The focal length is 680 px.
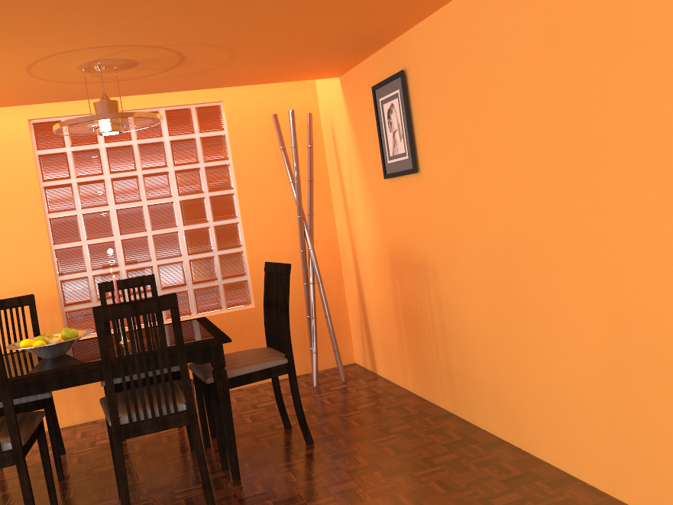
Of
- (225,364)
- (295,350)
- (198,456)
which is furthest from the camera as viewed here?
(295,350)

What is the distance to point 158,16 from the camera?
220 centimetres

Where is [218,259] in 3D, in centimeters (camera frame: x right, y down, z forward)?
(-70, 4, 403)

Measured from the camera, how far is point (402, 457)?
8.78 ft

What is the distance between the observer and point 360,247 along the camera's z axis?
12.8ft

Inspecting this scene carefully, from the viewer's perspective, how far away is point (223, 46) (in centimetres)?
273

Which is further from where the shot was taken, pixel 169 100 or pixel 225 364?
pixel 169 100

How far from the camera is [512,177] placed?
2.37m

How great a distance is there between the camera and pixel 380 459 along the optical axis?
106 inches

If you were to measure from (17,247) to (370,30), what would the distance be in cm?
224

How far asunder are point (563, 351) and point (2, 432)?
1.91 m

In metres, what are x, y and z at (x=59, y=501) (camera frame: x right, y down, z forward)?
(-1.12, 1.00, 2.70)

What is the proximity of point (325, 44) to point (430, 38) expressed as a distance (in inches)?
18.7

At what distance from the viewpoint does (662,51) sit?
169 cm

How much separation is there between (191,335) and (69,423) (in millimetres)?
1485

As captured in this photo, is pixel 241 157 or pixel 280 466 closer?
pixel 280 466

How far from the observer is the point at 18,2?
1.89m

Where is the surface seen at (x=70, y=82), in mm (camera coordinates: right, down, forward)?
(-1169, -745, 2951)

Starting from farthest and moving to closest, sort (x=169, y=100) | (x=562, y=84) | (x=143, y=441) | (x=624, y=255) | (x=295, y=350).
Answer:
(x=295, y=350), (x=169, y=100), (x=143, y=441), (x=562, y=84), (x=624, y=255)

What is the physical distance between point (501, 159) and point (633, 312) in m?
0.74

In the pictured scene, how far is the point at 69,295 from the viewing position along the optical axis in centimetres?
377

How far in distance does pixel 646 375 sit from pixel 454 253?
3.50ft

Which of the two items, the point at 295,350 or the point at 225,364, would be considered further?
the point at 295,350
